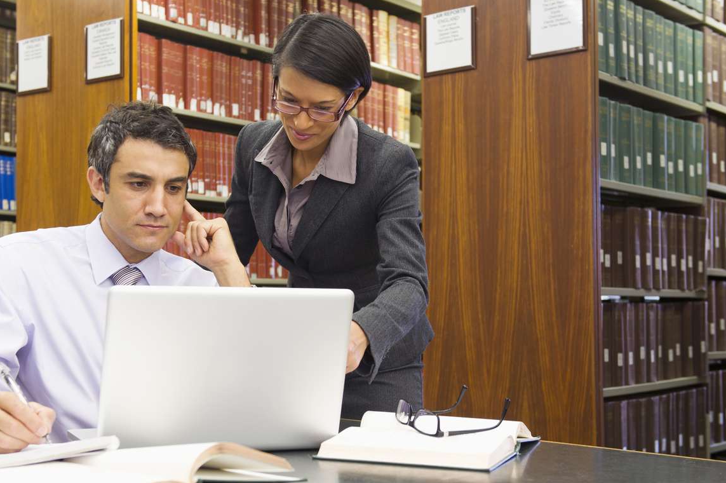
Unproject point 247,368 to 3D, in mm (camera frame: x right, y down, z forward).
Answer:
(-144, 158, 1135)

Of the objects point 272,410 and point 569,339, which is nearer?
point 272,410

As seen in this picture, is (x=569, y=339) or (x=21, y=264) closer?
(x=21, y=264)

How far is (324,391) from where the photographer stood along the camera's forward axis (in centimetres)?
121

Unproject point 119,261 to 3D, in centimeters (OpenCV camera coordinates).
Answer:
(-44, 4, 167)

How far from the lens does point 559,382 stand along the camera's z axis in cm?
283

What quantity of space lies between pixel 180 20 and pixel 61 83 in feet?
1.69

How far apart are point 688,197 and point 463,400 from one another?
1406 mm

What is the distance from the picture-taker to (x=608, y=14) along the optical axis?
3231 mm

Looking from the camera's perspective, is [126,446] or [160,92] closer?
[126,446]

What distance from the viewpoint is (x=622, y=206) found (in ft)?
12.2

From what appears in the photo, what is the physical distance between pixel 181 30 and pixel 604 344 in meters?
1.96

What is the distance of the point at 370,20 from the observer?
4.52 metres

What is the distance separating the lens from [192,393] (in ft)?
3.68

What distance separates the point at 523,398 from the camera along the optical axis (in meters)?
2.89

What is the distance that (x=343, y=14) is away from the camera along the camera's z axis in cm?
434

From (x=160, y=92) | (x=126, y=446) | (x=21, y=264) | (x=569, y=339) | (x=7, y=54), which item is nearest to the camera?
(x=126, y=446)

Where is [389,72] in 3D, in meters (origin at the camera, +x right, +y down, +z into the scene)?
(0.13, -0.83, 4.54)

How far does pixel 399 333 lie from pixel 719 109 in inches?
118

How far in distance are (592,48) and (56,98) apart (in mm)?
2000

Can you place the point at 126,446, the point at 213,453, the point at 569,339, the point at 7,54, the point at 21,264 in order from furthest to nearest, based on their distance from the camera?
the point at 7,54
the point at 569,339
the point at 21,264
the point at 126,446
the point at 213,453

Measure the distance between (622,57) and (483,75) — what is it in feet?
2.02

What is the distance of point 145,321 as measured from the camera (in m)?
1.07
